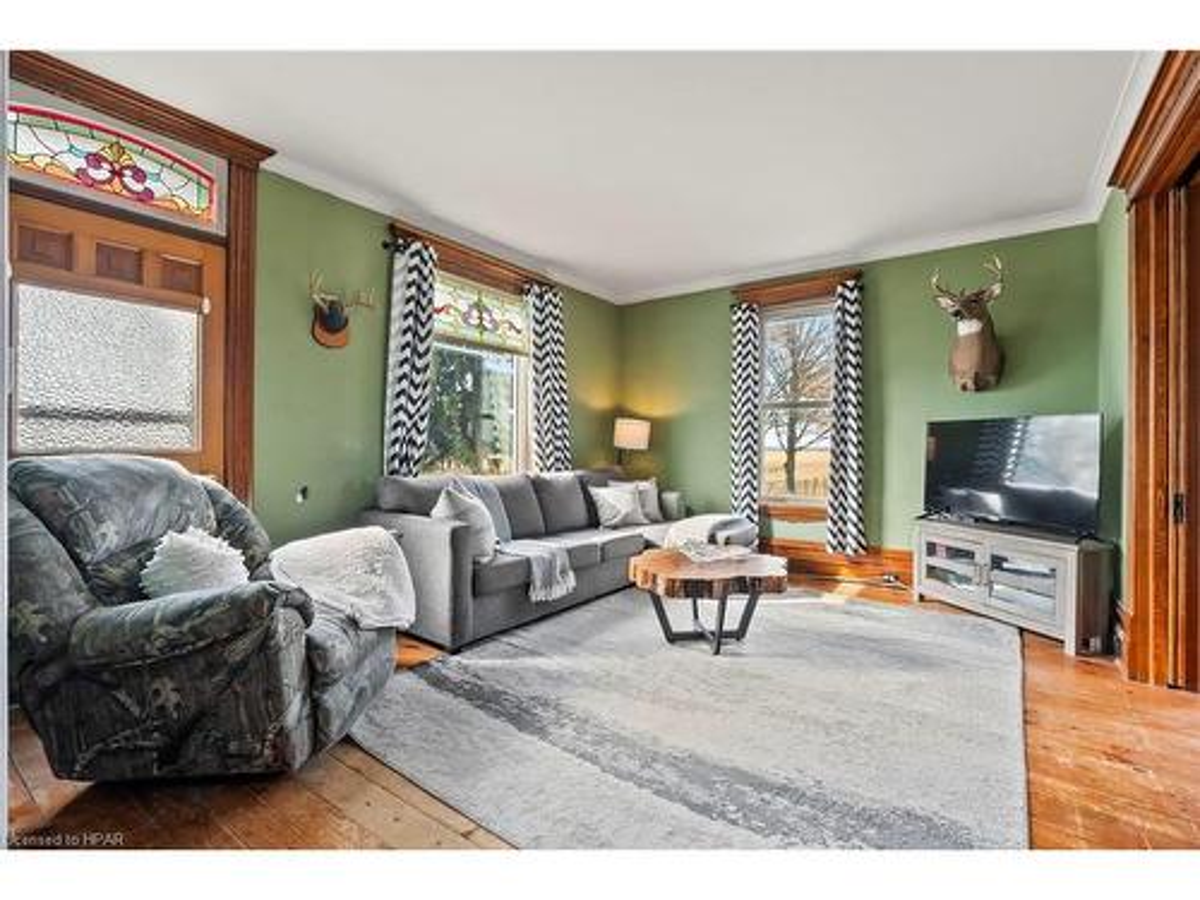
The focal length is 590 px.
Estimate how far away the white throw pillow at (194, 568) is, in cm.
195.8
